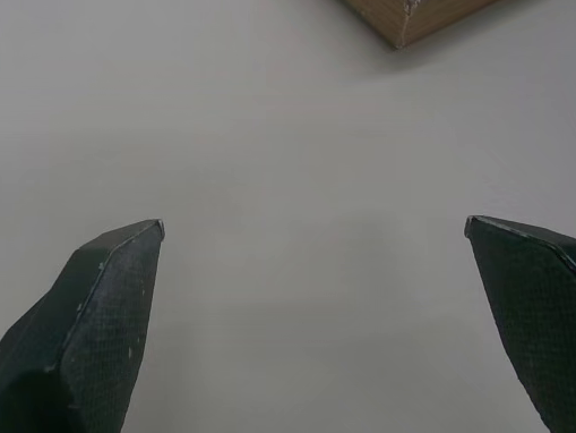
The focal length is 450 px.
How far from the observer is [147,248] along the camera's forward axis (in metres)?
0.090

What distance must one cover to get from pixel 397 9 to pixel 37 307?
0.484 ft

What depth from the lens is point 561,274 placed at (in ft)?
0.237

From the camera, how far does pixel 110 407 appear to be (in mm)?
67

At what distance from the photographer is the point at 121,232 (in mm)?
85

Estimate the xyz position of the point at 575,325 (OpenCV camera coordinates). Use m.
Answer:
(0.043, 0.016, 0.069)

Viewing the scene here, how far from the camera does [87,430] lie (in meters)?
0.061

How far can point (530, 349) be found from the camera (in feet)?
0.265

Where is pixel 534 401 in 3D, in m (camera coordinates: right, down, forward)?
(0.043, 0.032, 0.080)

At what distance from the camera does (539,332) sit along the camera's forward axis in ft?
0.256

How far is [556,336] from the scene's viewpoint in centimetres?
7.4

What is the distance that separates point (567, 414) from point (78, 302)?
75 mm

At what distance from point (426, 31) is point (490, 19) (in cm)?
3.1

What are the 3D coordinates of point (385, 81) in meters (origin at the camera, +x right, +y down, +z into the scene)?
(0.036, -0.050, 0.163)

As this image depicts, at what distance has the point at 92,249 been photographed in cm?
7.3
